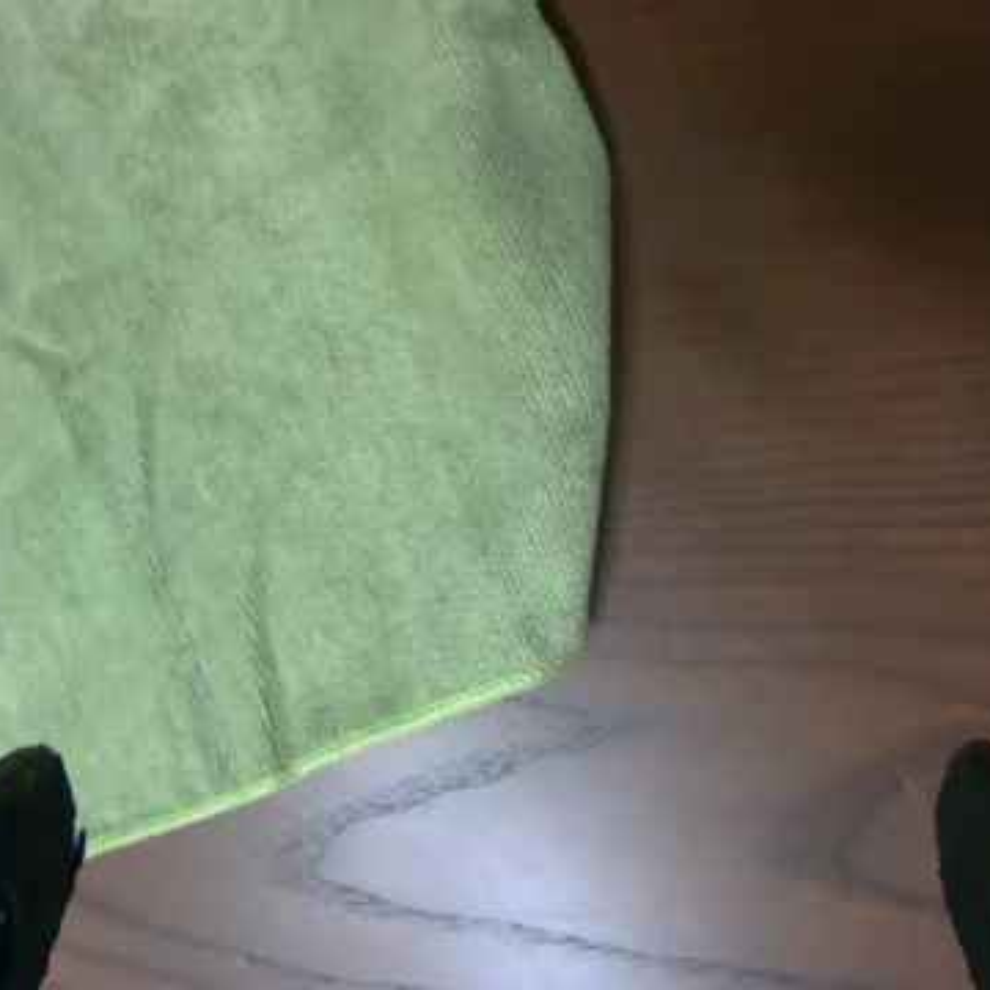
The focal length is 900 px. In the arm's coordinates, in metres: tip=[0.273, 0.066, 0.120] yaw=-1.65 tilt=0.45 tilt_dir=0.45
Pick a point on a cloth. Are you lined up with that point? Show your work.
Cloth: pixel (130, 276)
Going straight down, the gripper lands at: (620, 610)
Error right in the image ≈ -0.137 m
Error up in the image ≈ 0.088 m
Image right, in the arm's axes = (cos(yaw), sin(yaw)) = (cos(-1.65), sin(-1.65)) = (-0.079, -0.997)
Image up, in the arm's axes = (-sin(yaw), cos(yaw)) = (0.997, -0.079)
Move = error right × image right + error up × image up = -0.137 × (-0.079, -0.997) + 0.088 × (0.997, -0.079) = (0.099, 0.130) m
Target = tip + move = (0.273, 0.066) + (0.099, 0.130) = (0.372, 0.196) m
Length of the move = √(0.099² + 0.130²) = 0.163 m
Lined up (within 0.02 m)? 0.163 ≥ 0.02, so no
